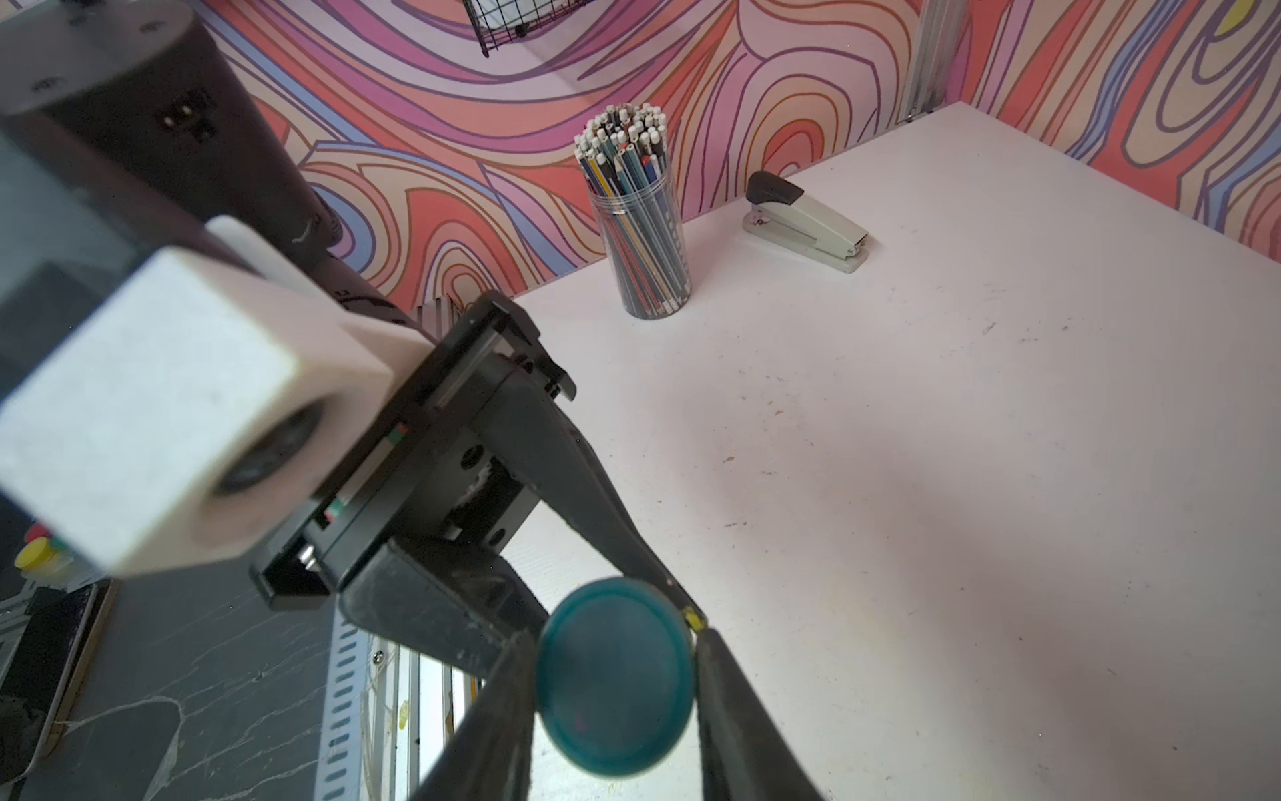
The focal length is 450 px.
In pixel coordinates with the origin at the top-left and y increasing downward, which has the smaller y value: the teal lid or the grey stapler?
A) the grey stapler
B) the teal lid
Answer:
A
Making a collage where they overlap and the real depth order is kept, which of the grey stapler or the teal lid goes behind?
A) the teal lid
B) the grey stapler
Answer:
B
If this were one lens of a stereo pair, which would show the smaller disparity between left and right images: the grey stapler or the teal lid?
A) the teal lid
B) the grey stapler
Answer:
B
